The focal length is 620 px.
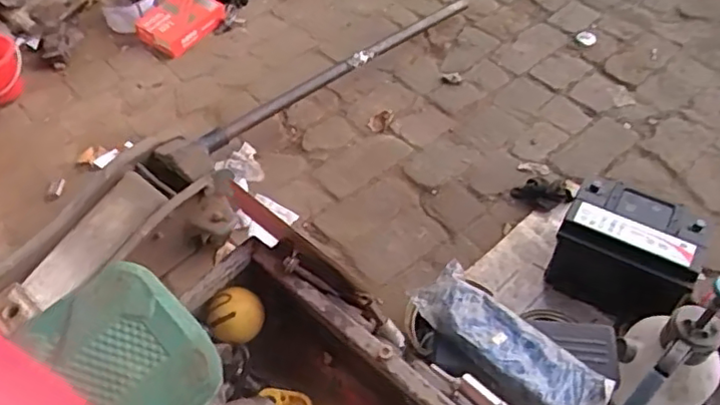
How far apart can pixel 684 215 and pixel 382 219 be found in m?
0.590

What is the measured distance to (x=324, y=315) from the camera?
15.65 inches

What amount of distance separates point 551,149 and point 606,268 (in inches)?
17.15

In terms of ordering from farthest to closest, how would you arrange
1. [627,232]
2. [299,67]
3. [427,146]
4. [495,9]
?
1. [495,9]
2. [299,67]
3. [427,146]
4. [627,232]

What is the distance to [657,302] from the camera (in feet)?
3.505

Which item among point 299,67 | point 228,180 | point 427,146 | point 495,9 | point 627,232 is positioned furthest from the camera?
point 495,9

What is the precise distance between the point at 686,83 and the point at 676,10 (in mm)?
368

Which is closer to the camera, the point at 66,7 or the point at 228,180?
the point at 228,180

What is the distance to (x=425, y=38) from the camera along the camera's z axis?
5.866 feet

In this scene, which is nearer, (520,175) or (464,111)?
(520,175)

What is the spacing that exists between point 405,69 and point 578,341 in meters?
0.956

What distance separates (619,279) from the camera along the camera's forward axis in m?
1.106

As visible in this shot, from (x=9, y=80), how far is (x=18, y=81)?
2.1cm

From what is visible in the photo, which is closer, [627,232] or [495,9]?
[627,232]

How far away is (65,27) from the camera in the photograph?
178.1cm

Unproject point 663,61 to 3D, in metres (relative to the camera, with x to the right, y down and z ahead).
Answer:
(0.833, -0.387, 1.712)

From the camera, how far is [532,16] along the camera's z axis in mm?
1904

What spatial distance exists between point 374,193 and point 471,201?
219 mm

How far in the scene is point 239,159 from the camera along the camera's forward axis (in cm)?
149.6

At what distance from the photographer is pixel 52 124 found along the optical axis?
1.581 meters

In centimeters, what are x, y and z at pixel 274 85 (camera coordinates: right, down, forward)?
(-22.8, -31.1, 166.4)

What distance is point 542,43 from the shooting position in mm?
1807

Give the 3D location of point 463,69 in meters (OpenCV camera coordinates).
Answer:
(0.283, -0.363, 1.704)
